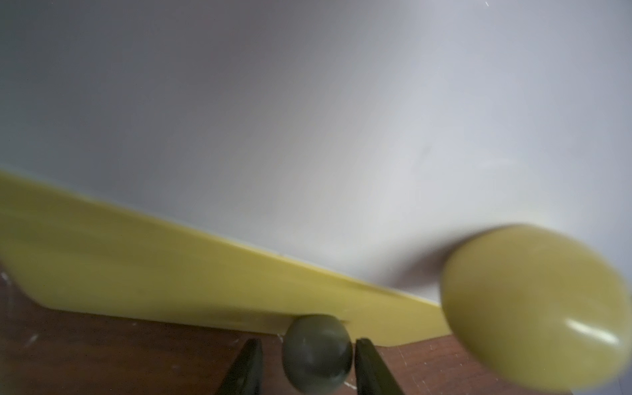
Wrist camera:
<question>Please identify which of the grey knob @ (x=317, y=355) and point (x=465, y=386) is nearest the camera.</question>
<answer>It's the grey knob @ (x=317, y=355).</answer>
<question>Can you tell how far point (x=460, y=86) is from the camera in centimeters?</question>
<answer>About 3.3 centimeters from the camera.</answer>
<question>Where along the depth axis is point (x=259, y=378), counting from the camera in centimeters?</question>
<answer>7.7 centimeters.</answer>
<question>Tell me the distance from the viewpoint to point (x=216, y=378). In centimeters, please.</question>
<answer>It's roughly 9.2 centimeters from the lens.</answer>
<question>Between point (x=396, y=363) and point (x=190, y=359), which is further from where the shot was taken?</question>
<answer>Point (x=396, y=363) is the more distant one.</answer>
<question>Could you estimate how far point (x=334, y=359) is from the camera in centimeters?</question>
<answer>7.2 centimeters from the camera.</answer>
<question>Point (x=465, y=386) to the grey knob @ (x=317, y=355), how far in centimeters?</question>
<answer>I get 20.5 centimeters.</answer>
